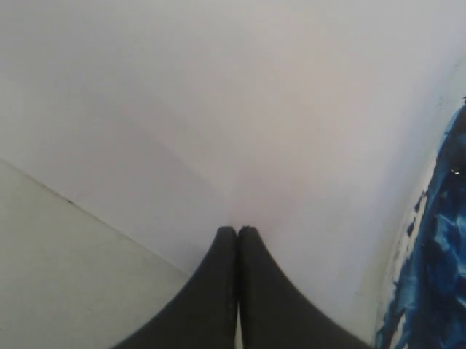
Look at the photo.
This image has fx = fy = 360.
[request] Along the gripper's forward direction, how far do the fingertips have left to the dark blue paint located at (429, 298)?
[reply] 2.6 centimetres
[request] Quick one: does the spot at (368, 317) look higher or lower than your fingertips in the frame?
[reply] lower
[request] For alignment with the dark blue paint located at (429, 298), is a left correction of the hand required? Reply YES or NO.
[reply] NO
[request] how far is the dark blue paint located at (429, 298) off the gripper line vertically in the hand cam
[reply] down by 4.1 centimetres
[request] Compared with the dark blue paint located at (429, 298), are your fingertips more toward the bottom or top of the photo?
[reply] top
